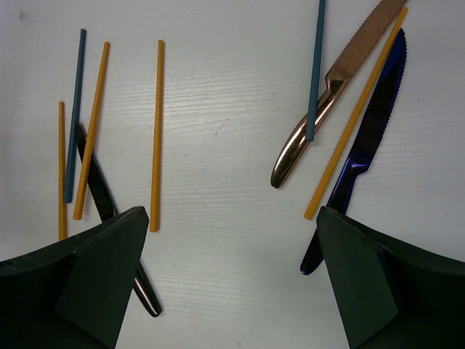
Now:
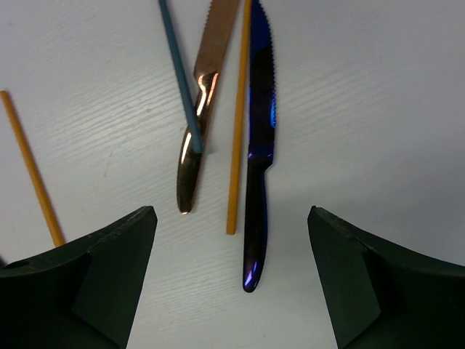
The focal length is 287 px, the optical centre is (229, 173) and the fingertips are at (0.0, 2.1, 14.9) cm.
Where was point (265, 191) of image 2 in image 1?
[351, 192]
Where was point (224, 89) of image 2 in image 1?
[347, 97]
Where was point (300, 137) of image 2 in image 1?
[398, 158]
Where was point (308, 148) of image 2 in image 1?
[402, 169]
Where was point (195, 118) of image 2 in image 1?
[315, 111]
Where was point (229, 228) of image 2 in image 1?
[307, 213]
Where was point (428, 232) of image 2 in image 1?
out of view
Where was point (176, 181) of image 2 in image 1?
[276, 158]
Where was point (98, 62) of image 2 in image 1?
[247, 41]
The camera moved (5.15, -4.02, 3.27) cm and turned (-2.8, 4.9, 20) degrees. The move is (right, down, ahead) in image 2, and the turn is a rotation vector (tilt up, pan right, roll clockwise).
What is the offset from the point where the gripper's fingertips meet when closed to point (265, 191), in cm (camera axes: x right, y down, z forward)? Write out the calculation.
Same point in image 1: (351, 192)
Lens distortion: small
Corrected for the turn = (351, 192) rotated by (2.8, -4.9, -20) degrees = (320, 140)
Disparity in x = 320 - 265 = 55 px
Pixels from centre = 320 - 229 = 91 px
Depth = (focal length * move right - pixels from centre * move ahead) / disparity = (287 * 5.15 - 91 * 3.27) / 55 = (1478.05 - 297.57) / 55 = 1180.48 / 55 = 21.5 cm
Right of the camera = (x - centre x) * depth / focal length = (265 - 229) * 21.5 / 287 = 2.7 cm
Down from the camera = (y - centre y) * depth / focal length = (191 - 173) * 21.5 / 287 = 1.3 cm
Offset = (right, down, depth) - fingertips = (2.7, 1.3, 21.5) - (0.0, 2.1, 14.9) = (2.7, -0.8, 6.6) cm
Would closing now pinch that exact spot? no
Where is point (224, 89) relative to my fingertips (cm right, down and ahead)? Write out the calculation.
Same point in image 1: (347, 97)
Lens distortion: small
Corrected for the turn = (347, 97) rotated by (2.8, -4.9, -20) degrees = (287, 53)
Disparity in x = 287 - 224 = 63 px
Pixels from centre = 287 - 229 = 58 px
Depth = (focal length * move right - pixels from centre * move ahead) / disparity = (287 * 5.15 - 58 * 3.27) / 63 = (1478.05 - 189.66) / 63 = 1288.39 / 63 = 20.5 cm
Right of the camera = (x - centre x) * depth / focal length = (224 - 229) * 20.5 / 287 = -0.4 cm
Down from the camera = (y - centre y) * depth / focal length = (89 - 173) * 20.5 / 287 = -6.0 cm
Offset = (right, down, depth) - fingertips = (-0.4, -6.0, 20.5) - (0.0, 2.1, 14.9) = (-0.4, -8.1, 5.6) cm
Would closing now pinch that exact spot? no
